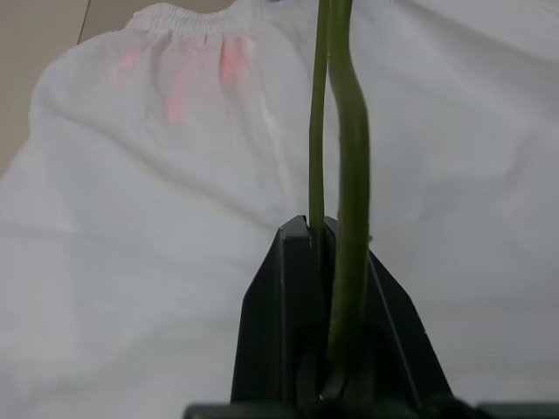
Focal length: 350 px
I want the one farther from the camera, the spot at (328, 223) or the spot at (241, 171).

spot at (241, 171)

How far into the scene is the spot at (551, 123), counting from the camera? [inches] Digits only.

7.9

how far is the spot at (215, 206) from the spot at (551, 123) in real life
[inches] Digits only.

8.5

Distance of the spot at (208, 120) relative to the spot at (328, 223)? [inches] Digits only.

8.0

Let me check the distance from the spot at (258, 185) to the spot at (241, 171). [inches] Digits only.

0.7

